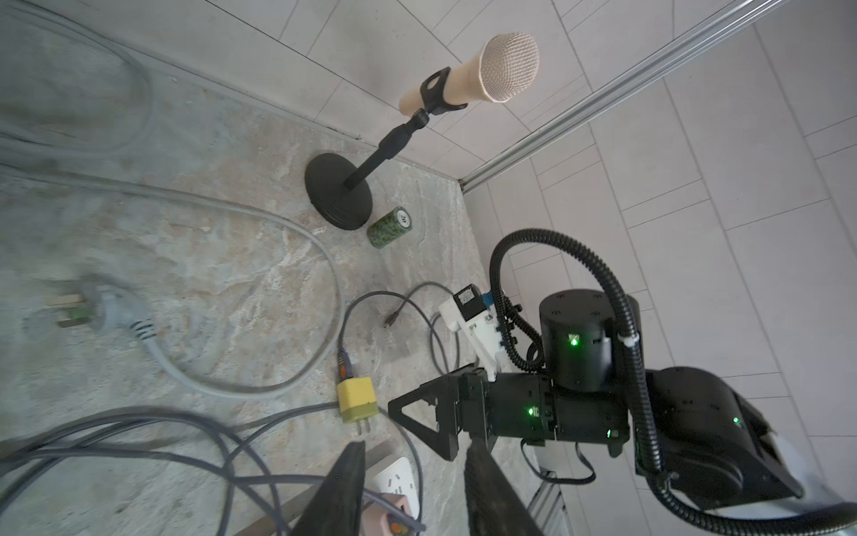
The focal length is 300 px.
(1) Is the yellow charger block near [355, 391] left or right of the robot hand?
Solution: Should be left.
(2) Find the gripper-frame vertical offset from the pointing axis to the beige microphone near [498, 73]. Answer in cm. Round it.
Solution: The gripper should go 12 centimetres up.
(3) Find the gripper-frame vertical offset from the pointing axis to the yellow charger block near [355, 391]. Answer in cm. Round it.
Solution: It's 18 centimetres down in the gripper's frame.
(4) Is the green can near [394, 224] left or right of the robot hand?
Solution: Should be left.
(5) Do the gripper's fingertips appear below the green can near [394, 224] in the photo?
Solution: Yes.
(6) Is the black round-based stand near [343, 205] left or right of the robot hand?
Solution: Should be left.
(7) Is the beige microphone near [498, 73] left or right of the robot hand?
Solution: Should be right.
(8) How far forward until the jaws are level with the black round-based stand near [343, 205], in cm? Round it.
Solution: The black round-based stand near [343, 205]: 37 centimetres.
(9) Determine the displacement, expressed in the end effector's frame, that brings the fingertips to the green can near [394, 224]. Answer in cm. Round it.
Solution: Shift 3 centimetres left, 4 centimetres down and 37 centimetres forward.
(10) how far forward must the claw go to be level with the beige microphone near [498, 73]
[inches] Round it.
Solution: About 10 inches.
